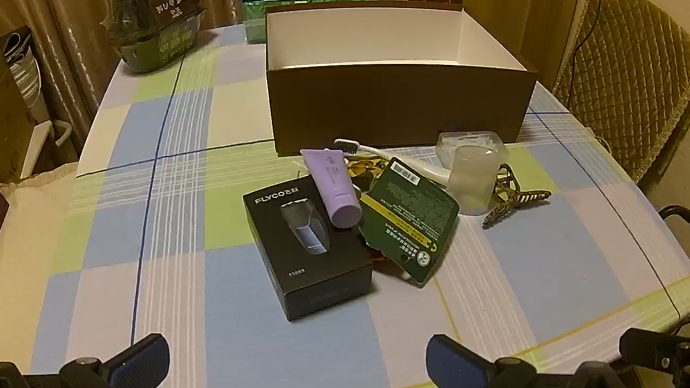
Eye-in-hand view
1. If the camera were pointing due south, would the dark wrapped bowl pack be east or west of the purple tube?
East
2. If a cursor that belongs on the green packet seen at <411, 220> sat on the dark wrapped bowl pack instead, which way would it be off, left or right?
Left
